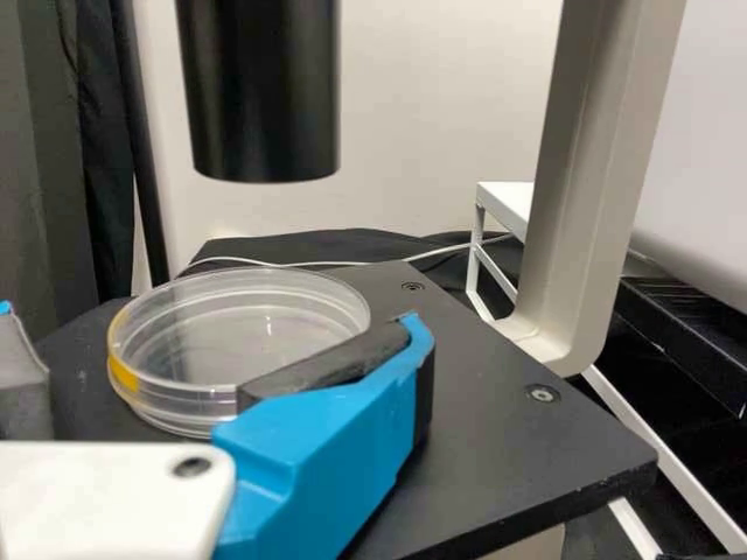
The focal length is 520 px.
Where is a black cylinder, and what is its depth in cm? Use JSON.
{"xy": [259, 88], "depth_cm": 13.8}
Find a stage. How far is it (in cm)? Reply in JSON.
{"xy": [515, 431], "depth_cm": 16.8}
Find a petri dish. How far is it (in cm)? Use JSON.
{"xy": [241, 333], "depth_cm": 20.1}
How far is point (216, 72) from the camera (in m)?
0.14
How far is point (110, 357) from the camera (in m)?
0.17
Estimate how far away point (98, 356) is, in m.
0.20
